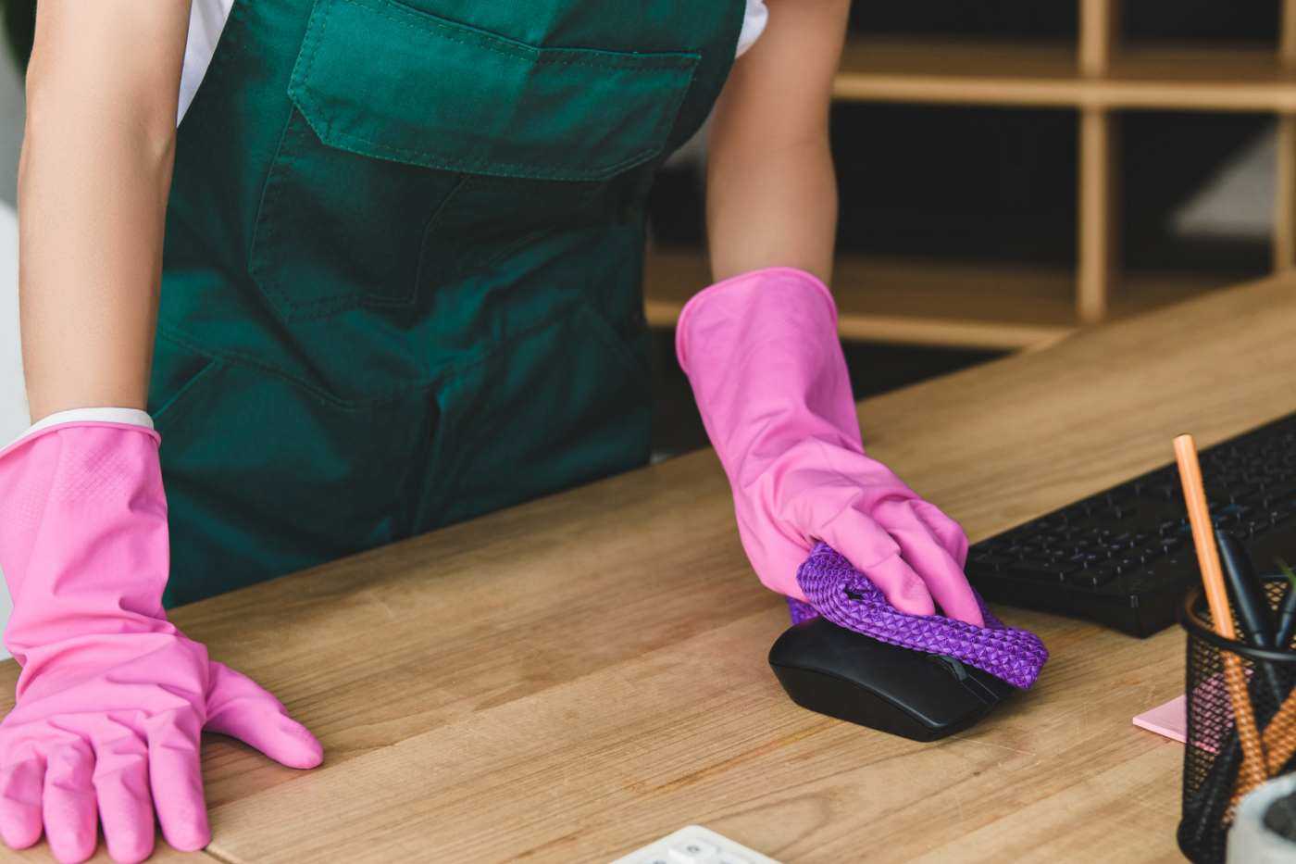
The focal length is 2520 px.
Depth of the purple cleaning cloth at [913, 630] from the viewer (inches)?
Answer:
46.3 inches
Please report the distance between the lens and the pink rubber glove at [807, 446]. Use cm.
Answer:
134.5 centimetres
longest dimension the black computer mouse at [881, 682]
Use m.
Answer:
0.108 metres
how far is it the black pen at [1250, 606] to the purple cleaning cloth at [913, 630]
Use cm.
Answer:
20.0 centimetres
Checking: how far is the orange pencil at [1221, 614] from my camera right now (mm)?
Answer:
1026 millimetres
